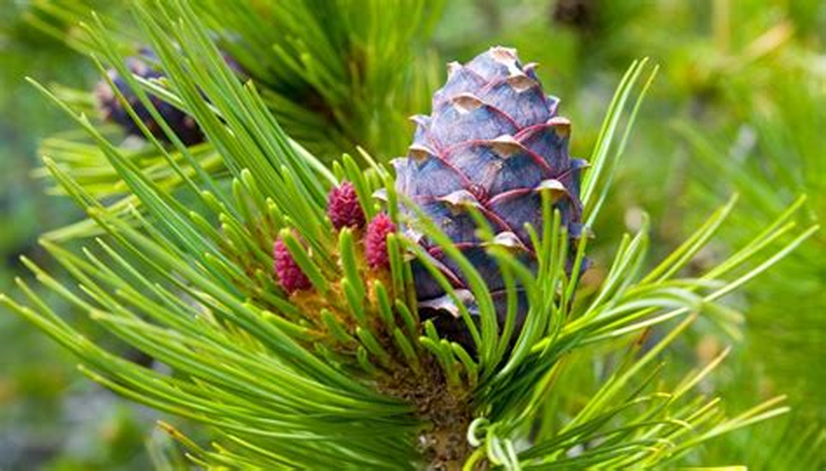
Prompt: check: width of the purple pine cone @ (485,173) < 2.8 cm? (yes/no)
Response: No.

Prompt: Between the two, the purple pine cone @ (485,173) and the bud @ (288,269), which is the larger?
Response: I'd go with the purple pine cone.

